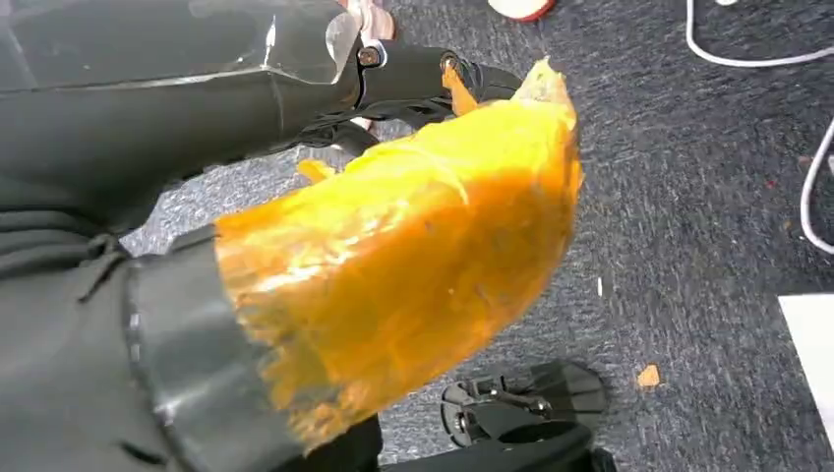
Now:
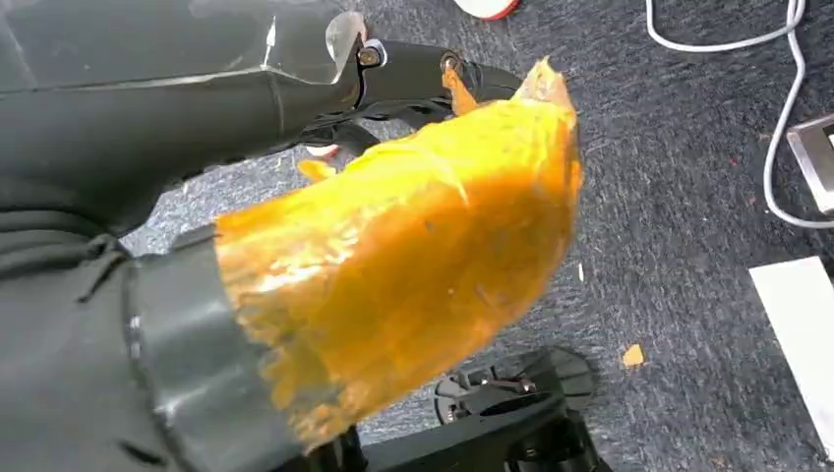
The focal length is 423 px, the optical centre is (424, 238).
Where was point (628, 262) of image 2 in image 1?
[650, 279]
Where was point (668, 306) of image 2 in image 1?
[689, 328]
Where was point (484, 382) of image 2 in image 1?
[493, 392]
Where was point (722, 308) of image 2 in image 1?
[746, 334]
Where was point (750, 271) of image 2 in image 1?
[780, 299]
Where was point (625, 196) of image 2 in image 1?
[651, 211]
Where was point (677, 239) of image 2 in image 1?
[703, 260]
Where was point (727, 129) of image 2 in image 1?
[764, 149]
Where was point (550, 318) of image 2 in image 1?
[564, 331]
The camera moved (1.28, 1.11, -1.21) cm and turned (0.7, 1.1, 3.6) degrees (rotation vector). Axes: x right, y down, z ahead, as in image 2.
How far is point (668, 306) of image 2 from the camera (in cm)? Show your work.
In image 1: (689, 328)
Lens distortion: small
Without the rotation = (689, 328) rotated by (-0.7, -1.1, -3.6) degrees = (684, 316)
Shift in x = 684 - 668 = 16 px
Pixels from centre = 684 - 424 = 260 px
Depth = (focal length * move right - pixels from centre * move ahead) / shift = (423 * 1.28 - 260 * (-1.21)) / 16 = (541.44 - (-314.6)) / 16 = 856.04 / 16 = 53.5 cm
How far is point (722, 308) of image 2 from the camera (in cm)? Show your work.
In image 1: (746, 334)
Lens distortion: small
Without the rotation = (746, 334) rotated by (-0.7, -1.1, -3.6) degrees = (740, 318)
Shift in x = 740 - 722 = 18 px
Pixels from centre = 740 - 424 = 316 px
Depth = (focal length * move right - pixels from centre * move ahead) / shift = (423 * 1.28 - 316 * (-1.21)) / 18 = (541.44 - (-382.36)) / 18 = 923.8 / 18 = 51.3 cm
